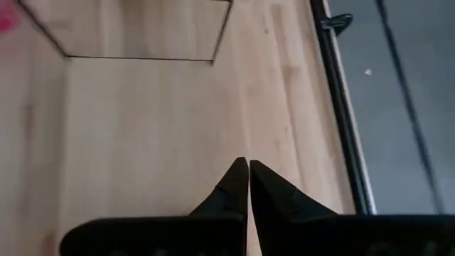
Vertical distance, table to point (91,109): 0.00 meters
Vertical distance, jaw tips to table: 0.22 meters
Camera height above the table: 0.33 meters
